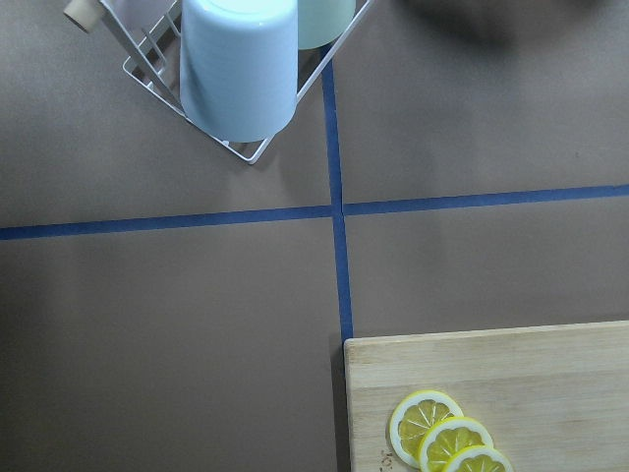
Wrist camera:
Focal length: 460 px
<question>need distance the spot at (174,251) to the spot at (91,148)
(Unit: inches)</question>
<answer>4.3 in</answer>
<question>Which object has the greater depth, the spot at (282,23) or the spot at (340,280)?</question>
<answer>the spot at (340,280)</answer>
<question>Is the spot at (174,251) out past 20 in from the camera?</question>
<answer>no</answer>
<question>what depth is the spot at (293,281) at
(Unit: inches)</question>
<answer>14.7 in</answer>
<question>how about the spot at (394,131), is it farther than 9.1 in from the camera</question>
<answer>yes</answer>
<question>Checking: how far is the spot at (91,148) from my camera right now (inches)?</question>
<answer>14.9 in</answer>
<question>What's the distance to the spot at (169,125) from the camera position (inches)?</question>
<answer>15.0 in</answer>
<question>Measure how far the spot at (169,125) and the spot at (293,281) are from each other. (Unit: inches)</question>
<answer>6.5 in</answer>
